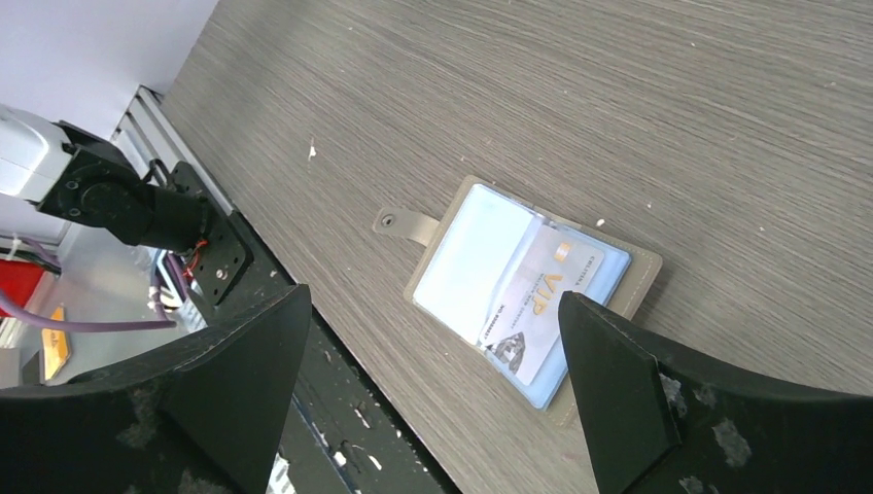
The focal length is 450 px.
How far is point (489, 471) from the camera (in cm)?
28.0
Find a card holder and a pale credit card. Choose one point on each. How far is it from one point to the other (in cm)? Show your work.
Card holder: pixel (402, 223), depth ≈ 32.0 cm
Pale credit card: pixel (562, 261), depth ≈ 25.9 cm
Offset in the image plane ≈ 10.2 cm
Depth offset = 32.0 - 25.9 = 6.1 cm
Distance = √(offset in the image plane² + depth offset²) = √(10.2² + 6.1²) = 11.9 cm
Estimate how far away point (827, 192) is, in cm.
22.1
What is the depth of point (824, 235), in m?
0.218
